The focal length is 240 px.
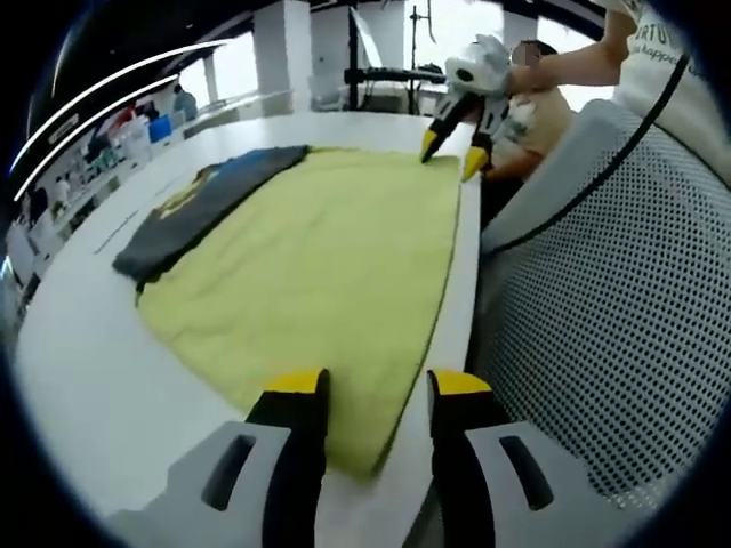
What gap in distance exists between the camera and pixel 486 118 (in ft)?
0.796

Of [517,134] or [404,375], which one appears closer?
[404,375]

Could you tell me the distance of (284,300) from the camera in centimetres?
15.6

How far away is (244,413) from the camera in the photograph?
0.101m

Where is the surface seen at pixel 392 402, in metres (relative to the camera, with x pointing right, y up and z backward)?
(0.009, -0.070, -0.112)

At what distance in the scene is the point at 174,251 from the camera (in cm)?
18.2

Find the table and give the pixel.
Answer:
(80, 331)

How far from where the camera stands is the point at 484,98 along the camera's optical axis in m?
0.238

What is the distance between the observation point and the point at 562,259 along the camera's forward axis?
109 mm

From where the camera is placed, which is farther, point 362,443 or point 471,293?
point 471,293

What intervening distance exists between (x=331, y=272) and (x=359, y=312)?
0.041 m

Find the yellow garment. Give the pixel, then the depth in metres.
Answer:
(320,257), 0.185 metres

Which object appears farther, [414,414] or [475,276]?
[475,276]

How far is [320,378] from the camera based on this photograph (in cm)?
9.5

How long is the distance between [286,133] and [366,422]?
589 millimetres

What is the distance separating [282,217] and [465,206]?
190 mm

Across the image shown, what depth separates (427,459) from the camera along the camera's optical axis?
0.293ft

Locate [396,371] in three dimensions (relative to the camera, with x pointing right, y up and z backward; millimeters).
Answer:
(12, -56, -124)

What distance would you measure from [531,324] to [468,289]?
0.058 meters
